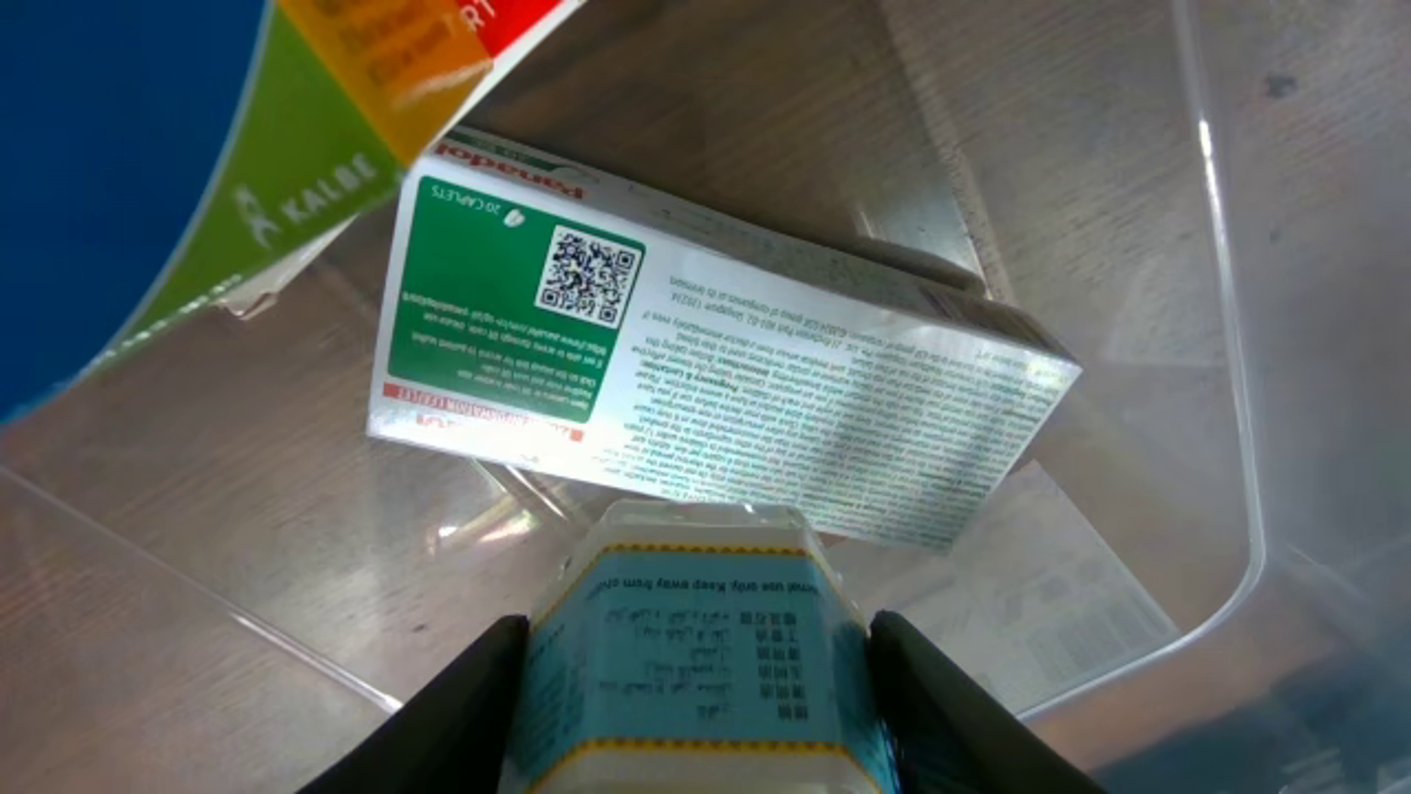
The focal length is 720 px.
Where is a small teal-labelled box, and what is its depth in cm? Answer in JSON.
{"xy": [695, 660], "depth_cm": 7.0}
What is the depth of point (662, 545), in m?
0.080
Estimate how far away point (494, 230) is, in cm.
10.8
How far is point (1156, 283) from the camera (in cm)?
16.6
